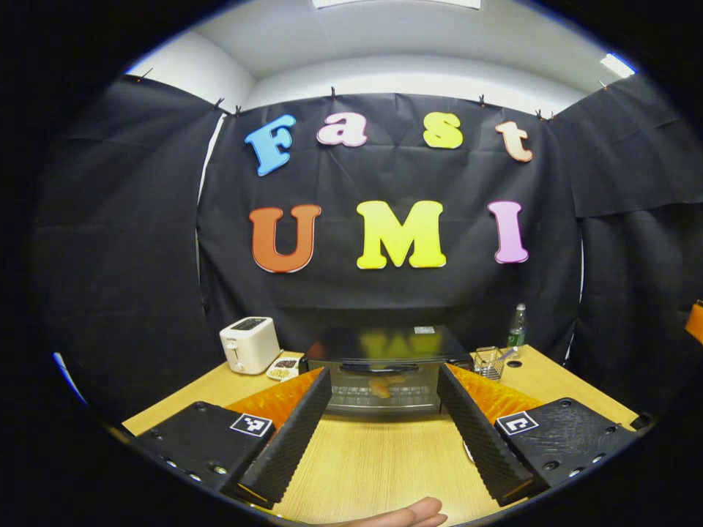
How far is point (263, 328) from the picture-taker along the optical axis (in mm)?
673

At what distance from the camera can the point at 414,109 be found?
808 mm

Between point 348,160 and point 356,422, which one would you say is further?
point 348,160

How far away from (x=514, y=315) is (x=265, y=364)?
2.556 feet

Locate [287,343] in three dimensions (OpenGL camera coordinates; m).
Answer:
(-0.265, -0.356, -0.860)

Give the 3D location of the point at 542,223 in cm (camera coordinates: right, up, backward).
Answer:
(78.2, 20.0, -72.1)

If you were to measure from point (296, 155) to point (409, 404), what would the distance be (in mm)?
1025

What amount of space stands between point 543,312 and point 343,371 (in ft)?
2.782

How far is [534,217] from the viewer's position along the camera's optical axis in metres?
0.725

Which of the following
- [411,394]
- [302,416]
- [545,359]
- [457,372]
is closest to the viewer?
[302,416]

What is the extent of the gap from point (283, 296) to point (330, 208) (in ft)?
1.367

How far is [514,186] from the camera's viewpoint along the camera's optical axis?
0.754 m

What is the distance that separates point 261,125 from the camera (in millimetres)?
878

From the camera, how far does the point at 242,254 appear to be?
88.5 cm

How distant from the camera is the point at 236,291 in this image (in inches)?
34.63

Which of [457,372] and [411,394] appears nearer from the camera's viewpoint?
[457,372]

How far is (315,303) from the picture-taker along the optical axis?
2.785ft

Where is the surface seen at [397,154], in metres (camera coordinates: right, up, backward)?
(0.168, 0.503, -0.836)

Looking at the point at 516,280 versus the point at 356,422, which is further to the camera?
the point at 516,280

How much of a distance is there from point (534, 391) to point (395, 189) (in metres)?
0.875

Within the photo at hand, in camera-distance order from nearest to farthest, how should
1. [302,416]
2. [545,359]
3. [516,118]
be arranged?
[302,416], [545,359], [516,118]

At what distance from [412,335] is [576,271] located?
32.35 inches

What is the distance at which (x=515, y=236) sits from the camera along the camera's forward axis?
0.738 m
